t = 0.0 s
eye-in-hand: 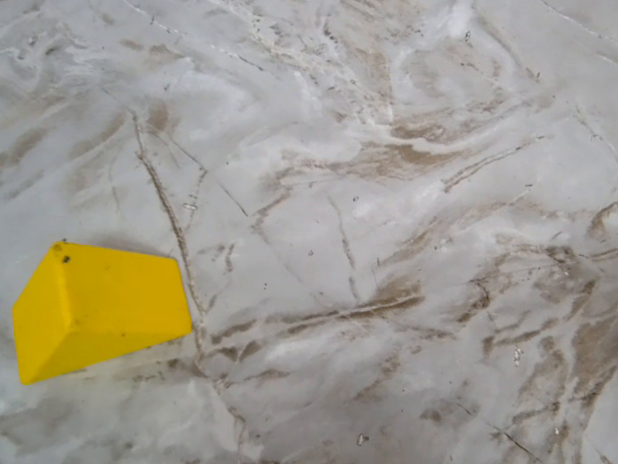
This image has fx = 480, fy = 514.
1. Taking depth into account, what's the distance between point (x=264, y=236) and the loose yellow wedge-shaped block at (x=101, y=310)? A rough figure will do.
6 cm
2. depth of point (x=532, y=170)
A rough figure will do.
20 cm
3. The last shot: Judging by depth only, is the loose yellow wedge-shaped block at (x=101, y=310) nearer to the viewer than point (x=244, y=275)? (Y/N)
Y
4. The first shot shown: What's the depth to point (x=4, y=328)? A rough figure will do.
18 cm
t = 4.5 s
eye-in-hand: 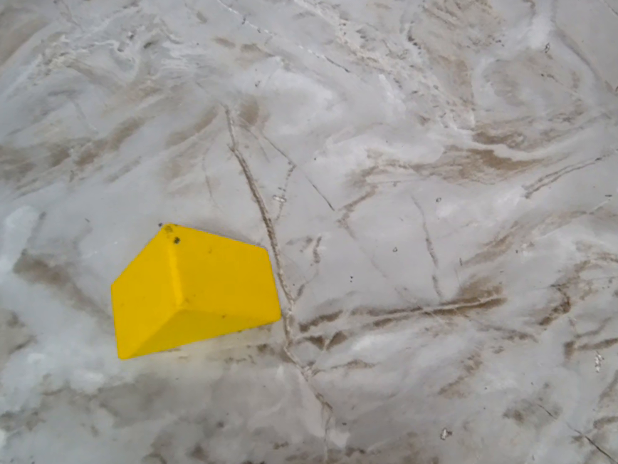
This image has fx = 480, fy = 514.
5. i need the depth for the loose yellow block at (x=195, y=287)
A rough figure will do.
16 cm
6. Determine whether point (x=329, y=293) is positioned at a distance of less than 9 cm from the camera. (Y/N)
N
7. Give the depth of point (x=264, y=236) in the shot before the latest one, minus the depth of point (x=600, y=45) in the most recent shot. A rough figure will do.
-5 cm
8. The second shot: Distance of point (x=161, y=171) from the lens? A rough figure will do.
21 cm
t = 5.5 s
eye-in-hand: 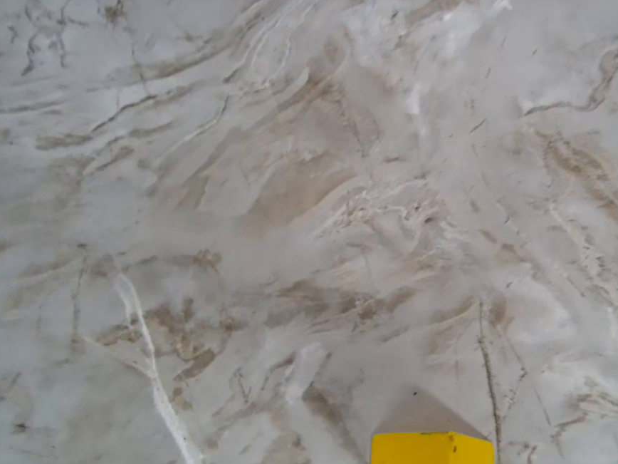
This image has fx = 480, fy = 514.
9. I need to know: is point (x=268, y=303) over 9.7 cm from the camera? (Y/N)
Y
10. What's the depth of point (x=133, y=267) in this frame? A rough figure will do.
25 cm
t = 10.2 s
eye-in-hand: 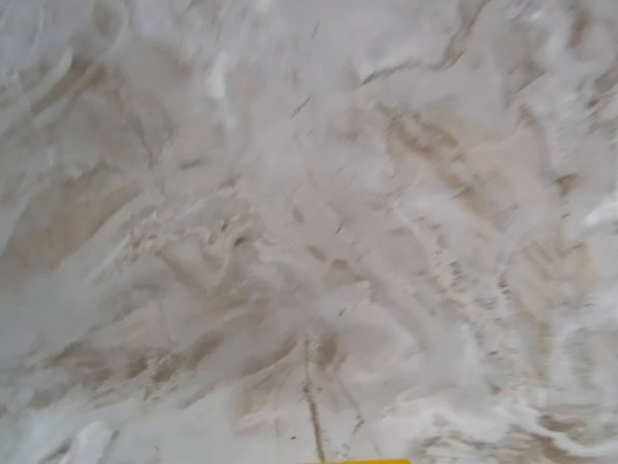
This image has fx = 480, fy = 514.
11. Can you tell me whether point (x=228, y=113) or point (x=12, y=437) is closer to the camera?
point (x=12, y=437)
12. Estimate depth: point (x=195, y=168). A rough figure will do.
23 cm
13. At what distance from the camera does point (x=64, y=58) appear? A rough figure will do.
25 cm
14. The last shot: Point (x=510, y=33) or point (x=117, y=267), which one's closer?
point (x=117, y=267)
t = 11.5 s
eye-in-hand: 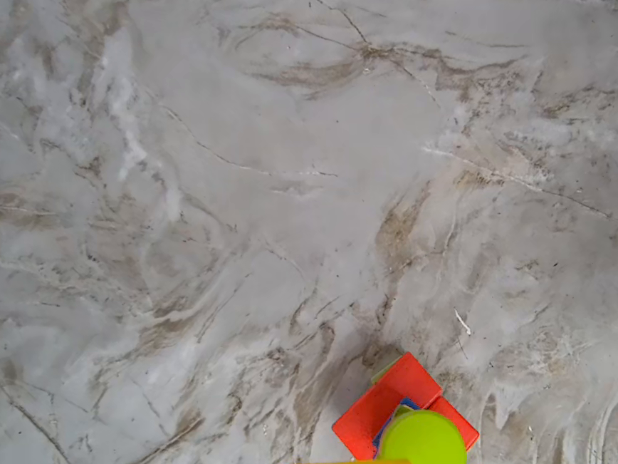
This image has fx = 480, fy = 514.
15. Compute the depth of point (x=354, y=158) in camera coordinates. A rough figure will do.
35 cm
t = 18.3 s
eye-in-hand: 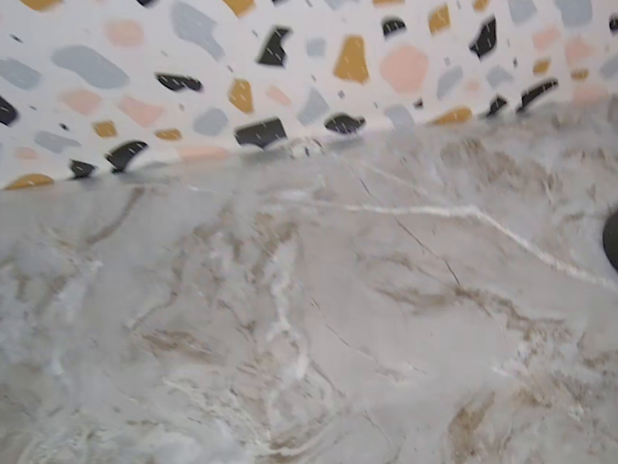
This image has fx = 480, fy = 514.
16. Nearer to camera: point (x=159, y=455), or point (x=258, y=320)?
point (x=159, y=455)
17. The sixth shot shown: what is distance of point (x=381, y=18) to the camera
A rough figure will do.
52 cm
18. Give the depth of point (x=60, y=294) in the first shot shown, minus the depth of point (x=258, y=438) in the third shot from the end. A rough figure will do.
-4 cm
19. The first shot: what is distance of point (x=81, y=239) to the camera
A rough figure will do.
20 cm
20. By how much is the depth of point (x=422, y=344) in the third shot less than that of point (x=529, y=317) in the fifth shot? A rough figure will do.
7 cm
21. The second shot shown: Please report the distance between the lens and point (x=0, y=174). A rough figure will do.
21 cm
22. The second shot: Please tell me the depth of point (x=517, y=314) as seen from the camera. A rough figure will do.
17 cm
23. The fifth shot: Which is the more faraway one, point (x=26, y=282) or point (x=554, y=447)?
point (x=26, y=282)
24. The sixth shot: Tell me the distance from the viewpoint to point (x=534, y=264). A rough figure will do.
48 cm
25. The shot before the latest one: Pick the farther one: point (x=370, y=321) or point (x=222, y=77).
point (x=222, y=77)
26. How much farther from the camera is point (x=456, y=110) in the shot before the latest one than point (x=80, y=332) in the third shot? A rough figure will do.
12 cm
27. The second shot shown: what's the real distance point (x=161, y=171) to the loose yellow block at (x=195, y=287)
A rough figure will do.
7 cm
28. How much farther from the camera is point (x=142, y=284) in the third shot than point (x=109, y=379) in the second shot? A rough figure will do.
7 cm
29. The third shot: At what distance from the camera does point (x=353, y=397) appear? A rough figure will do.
22 cm
